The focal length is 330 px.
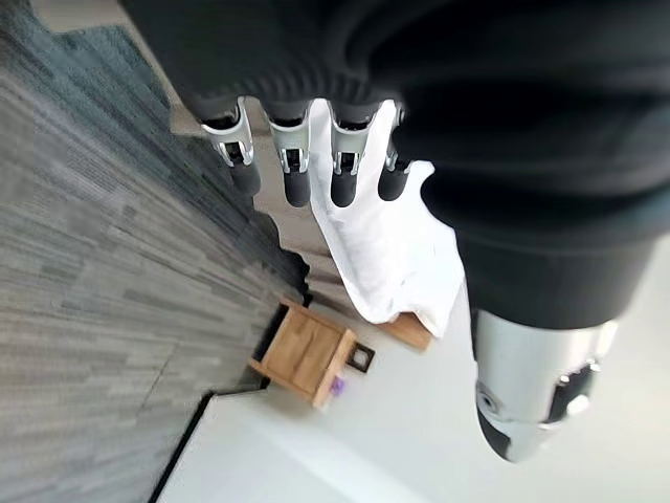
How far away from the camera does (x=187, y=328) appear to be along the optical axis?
3.740 feet

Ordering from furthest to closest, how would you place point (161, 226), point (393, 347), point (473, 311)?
1. point (393, 347)
2. point (161, 226)
3. point (473, 311)

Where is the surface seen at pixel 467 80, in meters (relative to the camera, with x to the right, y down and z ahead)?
(0.023, -0.034, 0.059)

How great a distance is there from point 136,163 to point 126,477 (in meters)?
1.070

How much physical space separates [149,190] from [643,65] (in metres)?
0.954

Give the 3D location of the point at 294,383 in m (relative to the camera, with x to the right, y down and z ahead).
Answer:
(-0.226, 0.529, 1.552)

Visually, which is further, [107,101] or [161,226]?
[161,226]

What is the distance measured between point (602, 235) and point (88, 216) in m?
0.905

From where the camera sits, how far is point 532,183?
6.4cm

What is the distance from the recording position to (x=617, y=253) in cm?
6.9

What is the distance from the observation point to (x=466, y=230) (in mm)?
80

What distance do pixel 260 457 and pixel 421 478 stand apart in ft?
2.663

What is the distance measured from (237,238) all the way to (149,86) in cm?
55.1

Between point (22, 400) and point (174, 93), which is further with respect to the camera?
point (22, 400)

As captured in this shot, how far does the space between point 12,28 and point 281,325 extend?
4.844ft

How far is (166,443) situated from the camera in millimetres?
1274

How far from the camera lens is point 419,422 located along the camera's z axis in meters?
1.665

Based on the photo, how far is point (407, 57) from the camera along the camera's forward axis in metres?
0.061

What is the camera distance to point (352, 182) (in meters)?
0.175

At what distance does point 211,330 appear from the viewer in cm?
126.9

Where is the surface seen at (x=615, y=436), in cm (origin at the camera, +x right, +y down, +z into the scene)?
(125.3, 75.9, 150.5)

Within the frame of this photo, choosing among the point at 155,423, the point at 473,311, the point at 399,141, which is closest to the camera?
the point at 399,141

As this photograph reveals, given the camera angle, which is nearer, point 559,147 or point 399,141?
point 559,147
